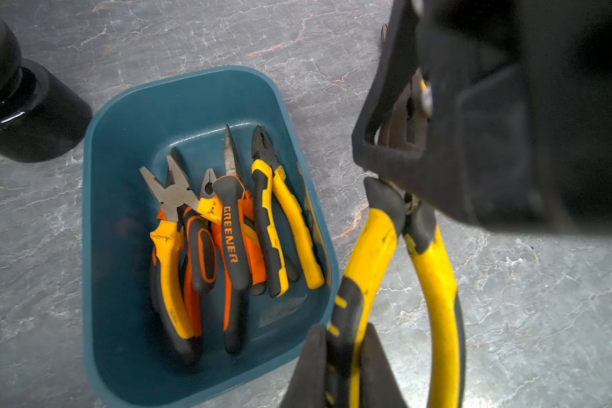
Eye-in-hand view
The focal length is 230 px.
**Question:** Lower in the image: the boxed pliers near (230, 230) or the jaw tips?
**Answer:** In the image, the jaw tips appear lower than the boxed pliers near (230, 230).

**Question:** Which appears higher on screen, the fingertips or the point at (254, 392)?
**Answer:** In the photo, the fingertips appear higher than the point at (254, 392).

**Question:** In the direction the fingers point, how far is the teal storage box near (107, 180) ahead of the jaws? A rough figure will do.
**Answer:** The teal storage box near (107, 180): 118 millimeters.

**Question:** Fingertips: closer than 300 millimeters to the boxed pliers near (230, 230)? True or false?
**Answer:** True

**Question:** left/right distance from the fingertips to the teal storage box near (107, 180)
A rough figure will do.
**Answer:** Something like 188 millimeters to the left.

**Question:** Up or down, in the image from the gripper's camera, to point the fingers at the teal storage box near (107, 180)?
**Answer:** Move up in the image.

